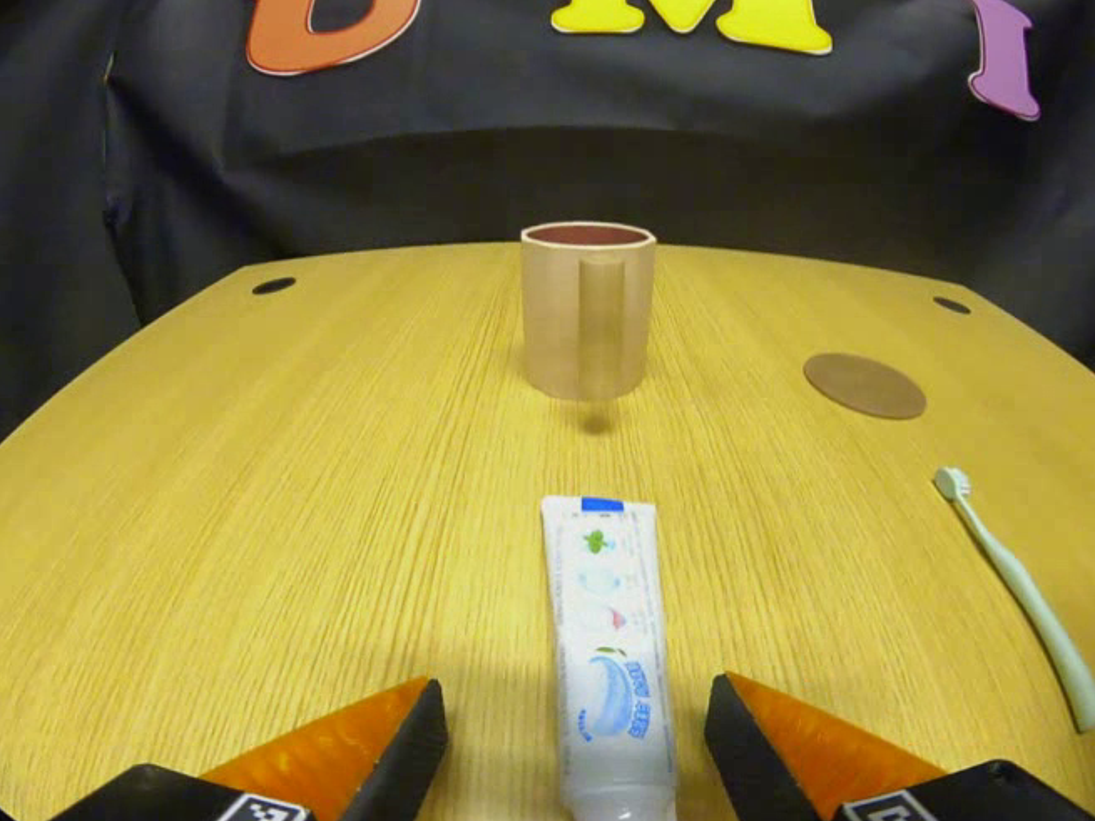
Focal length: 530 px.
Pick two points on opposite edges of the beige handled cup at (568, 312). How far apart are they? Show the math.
Real size ~ 7.4 cm
Opposite edges: (522, 312), (649, 312)
Size in pixels = 649 - 522 = 127 px
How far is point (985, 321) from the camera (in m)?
0.550
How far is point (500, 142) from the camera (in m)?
0.560
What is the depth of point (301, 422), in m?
0.306
